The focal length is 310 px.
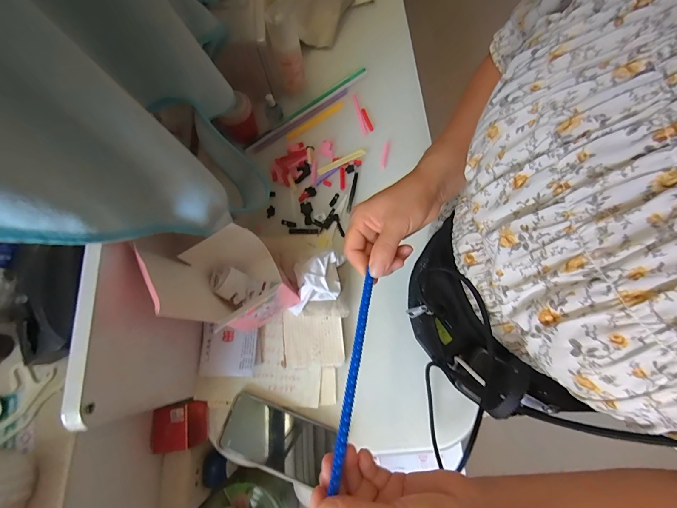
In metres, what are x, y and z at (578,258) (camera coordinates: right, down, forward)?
(0.136, 0.003, 0.177)

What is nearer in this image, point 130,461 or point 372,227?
point 372,227

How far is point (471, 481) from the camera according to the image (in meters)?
0.229

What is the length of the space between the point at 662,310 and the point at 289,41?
0.558 meters

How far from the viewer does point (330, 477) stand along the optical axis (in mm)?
228

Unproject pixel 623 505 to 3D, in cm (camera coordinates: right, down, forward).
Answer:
(19.4, 17.1, 21.3)

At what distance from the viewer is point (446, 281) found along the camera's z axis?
34.1cm

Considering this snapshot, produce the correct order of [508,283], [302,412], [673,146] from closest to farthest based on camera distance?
[673,146]
[508,283]
[302,412]

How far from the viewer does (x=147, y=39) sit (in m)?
0.299

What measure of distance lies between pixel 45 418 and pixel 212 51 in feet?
1.698

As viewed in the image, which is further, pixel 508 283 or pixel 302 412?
pixel 302 412

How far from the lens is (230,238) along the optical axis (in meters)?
0.411

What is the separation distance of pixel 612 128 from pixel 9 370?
53.8 cm

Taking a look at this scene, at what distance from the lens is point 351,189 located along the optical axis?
0.539 meters

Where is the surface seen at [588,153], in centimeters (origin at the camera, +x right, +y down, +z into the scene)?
(13.9, -5.6, 17.3)

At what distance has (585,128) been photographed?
0.582 feet

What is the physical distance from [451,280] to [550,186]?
0.536 feet

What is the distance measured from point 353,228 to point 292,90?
14.80 inches

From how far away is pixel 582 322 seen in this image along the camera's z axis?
172 mm

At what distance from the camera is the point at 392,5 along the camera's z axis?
0.670m

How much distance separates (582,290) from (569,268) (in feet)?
0.044

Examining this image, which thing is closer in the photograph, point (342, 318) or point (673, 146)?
point (673, 146)

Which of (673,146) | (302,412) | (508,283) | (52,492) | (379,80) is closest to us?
(673,146)
